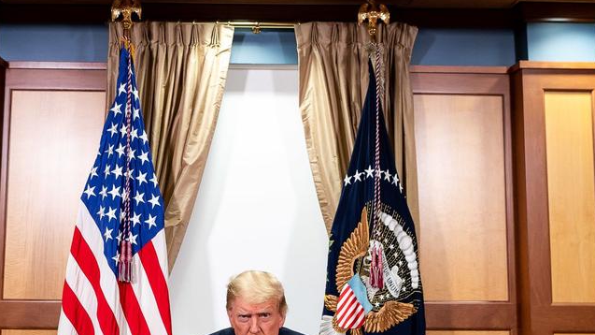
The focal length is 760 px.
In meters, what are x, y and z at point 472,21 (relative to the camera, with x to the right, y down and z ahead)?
(0.97, -0.81, 4.32)

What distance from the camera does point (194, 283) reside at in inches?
159

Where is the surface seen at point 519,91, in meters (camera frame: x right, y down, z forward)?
(1.18, -0.40, 4.12)

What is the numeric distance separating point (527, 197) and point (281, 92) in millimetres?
1419

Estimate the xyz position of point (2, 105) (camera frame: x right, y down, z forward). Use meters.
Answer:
(-1.58, -0.33, 4.02)

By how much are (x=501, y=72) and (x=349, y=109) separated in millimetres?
872

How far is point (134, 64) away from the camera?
158 inches

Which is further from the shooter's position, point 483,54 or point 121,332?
point 483,54

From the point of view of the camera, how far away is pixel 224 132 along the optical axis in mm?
4182

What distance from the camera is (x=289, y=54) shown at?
424 centimetres

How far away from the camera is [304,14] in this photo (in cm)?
424

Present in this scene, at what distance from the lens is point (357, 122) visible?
13.4 ft

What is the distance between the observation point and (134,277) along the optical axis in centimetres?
361

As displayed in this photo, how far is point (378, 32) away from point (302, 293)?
1440mm

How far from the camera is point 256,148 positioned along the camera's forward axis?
13.7 feet

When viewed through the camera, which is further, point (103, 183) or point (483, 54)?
point (483, 54)

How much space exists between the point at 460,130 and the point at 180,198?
1.55 m

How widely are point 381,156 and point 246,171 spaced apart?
766mm

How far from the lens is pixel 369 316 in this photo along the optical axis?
369 centimetres

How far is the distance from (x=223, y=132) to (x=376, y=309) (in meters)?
1.27
